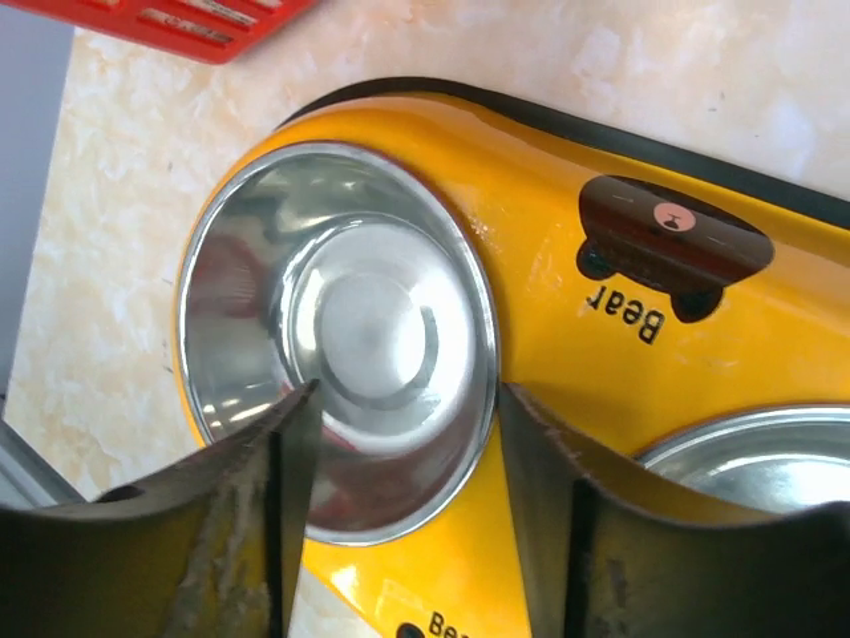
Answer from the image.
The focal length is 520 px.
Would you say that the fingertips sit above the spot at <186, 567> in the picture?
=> Yes.
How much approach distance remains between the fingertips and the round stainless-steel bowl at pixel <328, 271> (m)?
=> 0.068 m.
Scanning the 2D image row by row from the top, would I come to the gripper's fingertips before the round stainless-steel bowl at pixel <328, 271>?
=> No.
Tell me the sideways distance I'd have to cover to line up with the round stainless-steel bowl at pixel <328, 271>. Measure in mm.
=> Left 34 mm.
